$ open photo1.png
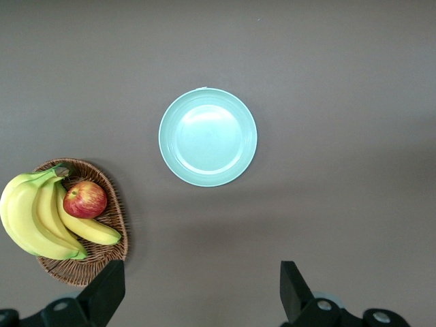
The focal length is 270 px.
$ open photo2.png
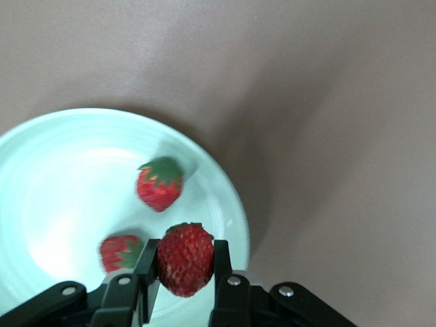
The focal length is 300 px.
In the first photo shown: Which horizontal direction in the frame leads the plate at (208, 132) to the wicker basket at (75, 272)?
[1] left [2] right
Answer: 1
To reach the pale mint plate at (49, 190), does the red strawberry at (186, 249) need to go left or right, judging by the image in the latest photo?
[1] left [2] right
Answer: 1
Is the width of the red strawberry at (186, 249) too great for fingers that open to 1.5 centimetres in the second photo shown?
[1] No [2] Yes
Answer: 2
